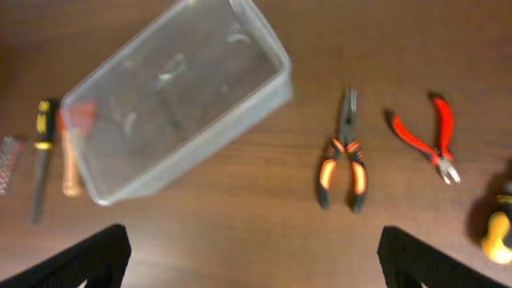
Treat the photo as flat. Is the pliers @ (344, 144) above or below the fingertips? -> Above
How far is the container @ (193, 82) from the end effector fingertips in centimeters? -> 39.9 cm
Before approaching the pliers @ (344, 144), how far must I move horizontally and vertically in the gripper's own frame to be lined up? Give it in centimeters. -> Right by 12.2 cm, down by 7.7 cm
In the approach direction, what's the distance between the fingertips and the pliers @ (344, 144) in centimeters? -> 24.9 cm
